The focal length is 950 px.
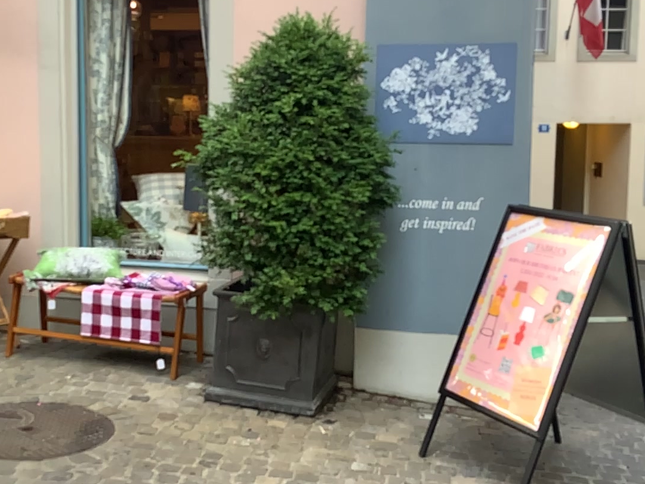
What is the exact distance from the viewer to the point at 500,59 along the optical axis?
4.64 m

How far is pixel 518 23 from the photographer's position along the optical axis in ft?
15.1

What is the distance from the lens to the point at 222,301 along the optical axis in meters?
4.37

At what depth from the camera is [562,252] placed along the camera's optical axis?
152 inches

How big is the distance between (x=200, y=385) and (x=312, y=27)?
1.84m

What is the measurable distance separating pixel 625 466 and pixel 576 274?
1.01 m

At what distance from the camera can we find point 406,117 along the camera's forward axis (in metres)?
4.78

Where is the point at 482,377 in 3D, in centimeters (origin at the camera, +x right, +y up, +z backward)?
(64, -54, -386)

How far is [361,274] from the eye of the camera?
4.30m

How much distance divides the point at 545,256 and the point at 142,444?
1827mm

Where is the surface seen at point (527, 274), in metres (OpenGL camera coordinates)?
(0.84, -0.13, -3.92)

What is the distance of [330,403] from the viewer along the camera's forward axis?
183 inches

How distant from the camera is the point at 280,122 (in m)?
4.20

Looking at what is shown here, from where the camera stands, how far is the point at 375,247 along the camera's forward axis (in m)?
4.31

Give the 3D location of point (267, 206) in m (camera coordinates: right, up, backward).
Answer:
(-0.24, 0.15, -4.10)
